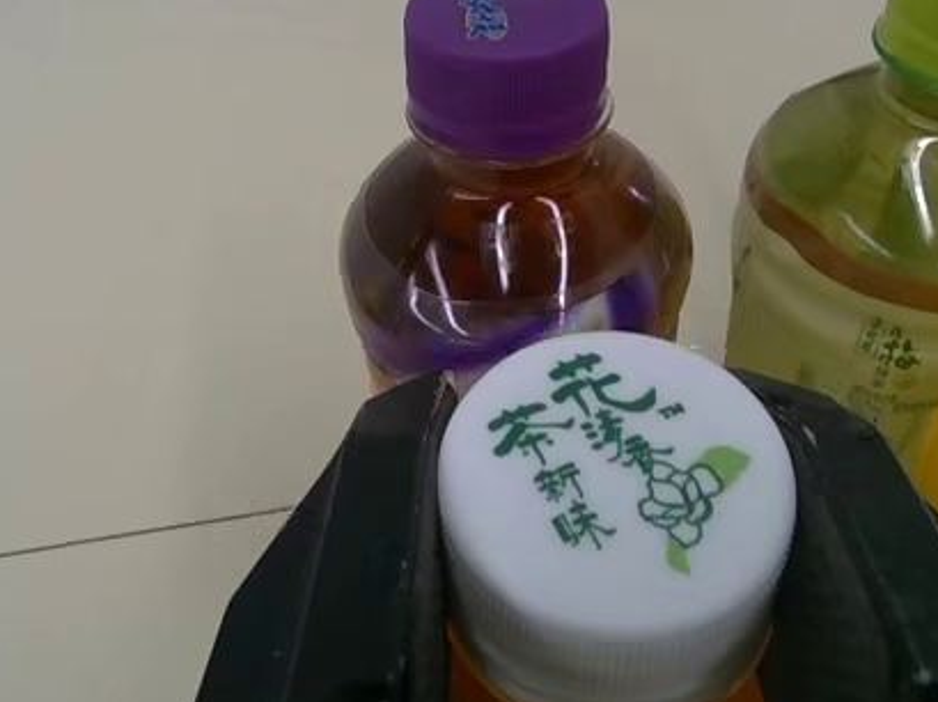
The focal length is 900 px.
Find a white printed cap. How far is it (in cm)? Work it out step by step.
Position in the image: (615, 505)
Opposite edges: (443, 531), (794, 531)
Size in pixels = 794 − 443 = 351 px
Physical size ≈ 2.8 cm
Depth = focal length × physical size / size in pixels = 900 × 2.8 / 351 = 7.2 cm
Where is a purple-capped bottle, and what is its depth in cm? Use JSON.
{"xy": [507, 200], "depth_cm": 13.6}
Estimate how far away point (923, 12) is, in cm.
13.3
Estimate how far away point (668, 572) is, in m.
0.069
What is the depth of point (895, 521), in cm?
6.8
